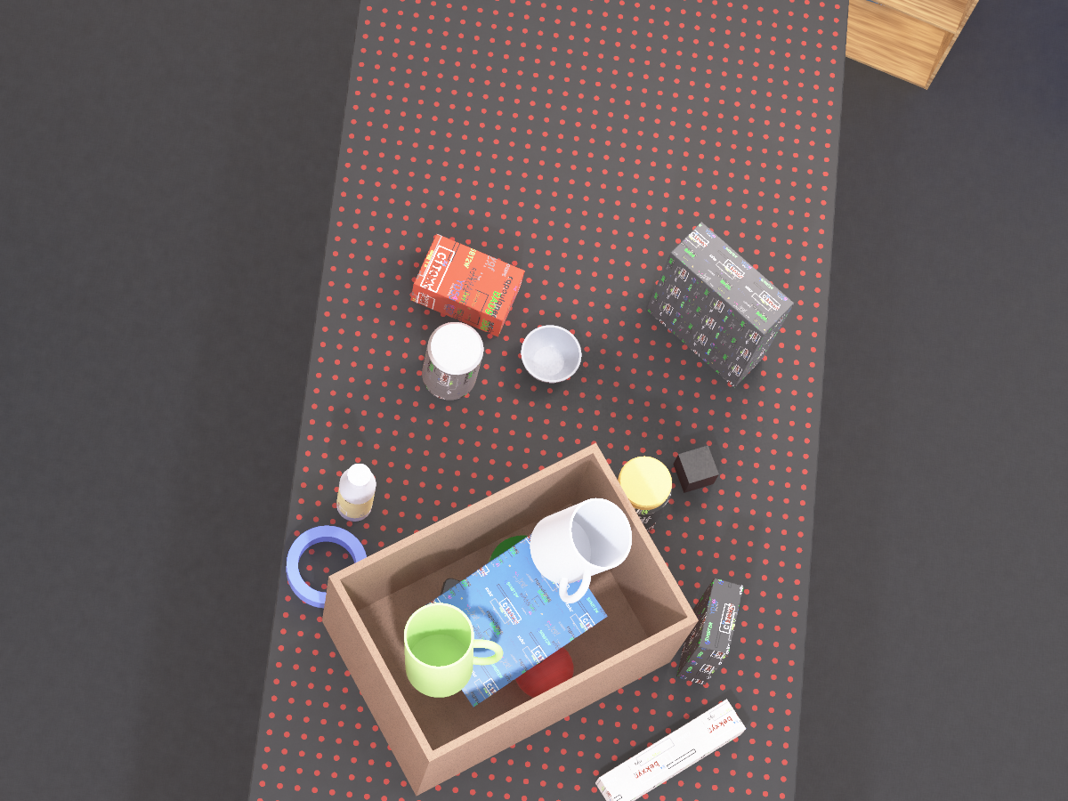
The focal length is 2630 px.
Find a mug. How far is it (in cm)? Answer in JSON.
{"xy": [580, 544], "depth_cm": 333.2}
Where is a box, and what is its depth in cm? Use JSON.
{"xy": [466, 285], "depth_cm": 354.0}
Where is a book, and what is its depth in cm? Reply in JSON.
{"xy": [517, 617], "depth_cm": 331.8}
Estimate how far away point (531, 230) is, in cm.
364.4
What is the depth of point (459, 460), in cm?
352.2
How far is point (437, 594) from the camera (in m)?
3.455
